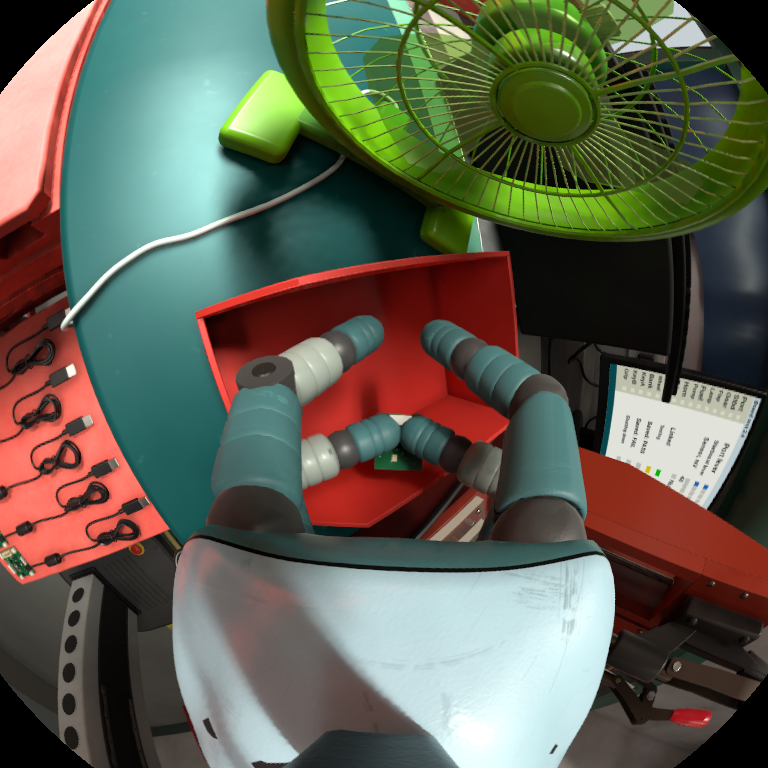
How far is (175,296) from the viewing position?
0.377ft

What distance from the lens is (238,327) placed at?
136 millimetres

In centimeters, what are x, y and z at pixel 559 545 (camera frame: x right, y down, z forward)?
(2.6, 2.4, 3.3)

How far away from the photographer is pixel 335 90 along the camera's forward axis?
0.09 metres

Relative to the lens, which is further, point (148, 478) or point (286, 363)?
point (148, 478)

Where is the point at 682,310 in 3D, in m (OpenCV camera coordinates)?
(0.264, -0.065, 0.153)

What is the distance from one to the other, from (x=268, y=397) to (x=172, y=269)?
10.8 centimetres

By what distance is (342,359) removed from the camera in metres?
0.10

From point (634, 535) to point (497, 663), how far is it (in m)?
0.19

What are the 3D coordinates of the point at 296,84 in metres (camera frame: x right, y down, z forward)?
(-0.036, -0.124, 0.070)

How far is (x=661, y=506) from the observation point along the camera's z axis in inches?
4.70

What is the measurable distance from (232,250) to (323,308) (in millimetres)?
62

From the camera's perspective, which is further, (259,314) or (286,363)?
(259,314)

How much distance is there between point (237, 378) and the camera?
2.94 inches

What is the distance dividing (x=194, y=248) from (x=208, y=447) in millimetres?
107

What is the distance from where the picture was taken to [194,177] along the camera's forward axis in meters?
0.10

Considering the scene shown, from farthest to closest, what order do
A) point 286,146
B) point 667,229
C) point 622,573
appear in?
1. point 622,573
2. point 286,146
3. point 667,229

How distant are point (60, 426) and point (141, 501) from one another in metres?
0.14

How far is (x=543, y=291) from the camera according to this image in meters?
0.23

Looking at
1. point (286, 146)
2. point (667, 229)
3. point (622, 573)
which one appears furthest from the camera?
point (622, 573)

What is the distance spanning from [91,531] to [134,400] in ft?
1.14

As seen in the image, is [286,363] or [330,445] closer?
[286,363]

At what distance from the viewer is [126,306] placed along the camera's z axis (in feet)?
0.33
